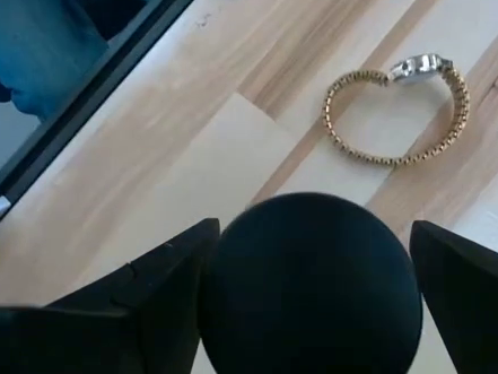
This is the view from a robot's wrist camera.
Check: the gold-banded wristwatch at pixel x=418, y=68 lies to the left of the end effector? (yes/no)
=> no
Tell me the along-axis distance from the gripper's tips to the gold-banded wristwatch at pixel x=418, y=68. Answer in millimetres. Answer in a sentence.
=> In the gripper's forward direction, the gap from the tips to the gold-banded wristwatch at pixel x=418, y=68 measures 72 mm.
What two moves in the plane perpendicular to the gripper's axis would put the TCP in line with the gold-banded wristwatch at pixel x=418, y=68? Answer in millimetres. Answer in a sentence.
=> To line the gripper up with the gold-banded wristwatch at pixel x=418, y=68 in its own frame, it should move 50 mm right and 42 mm up.
